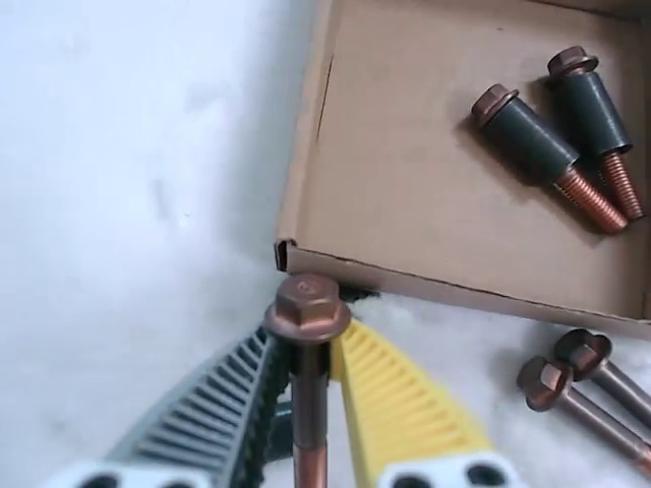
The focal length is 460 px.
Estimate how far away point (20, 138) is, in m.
0.194
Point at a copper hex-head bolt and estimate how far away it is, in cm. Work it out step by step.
Location: (593, 121)
Endpoints: (564, 50), (632, 220)
Size in pixels = √((632 - 564)² + (220 - 50)²) = 183 px
True size ≈ 7.7 cm
Depth = focal length · true size / size in pixels = 460 · 7.7 / 183 = 19.4 cm
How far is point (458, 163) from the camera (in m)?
0.196
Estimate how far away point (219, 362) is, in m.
0.105
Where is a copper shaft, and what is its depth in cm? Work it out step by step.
Location: (575, 187)
Endpoints: (562, 175), (621, 229)
Size in pixels = √((621 - 562)² + (229 - 175)²) = 80 px
True size ≈ 3.2 cm
Depth = focal length · true size / size in pixels = 460 · 3.2 / 80 = 18.4 cm
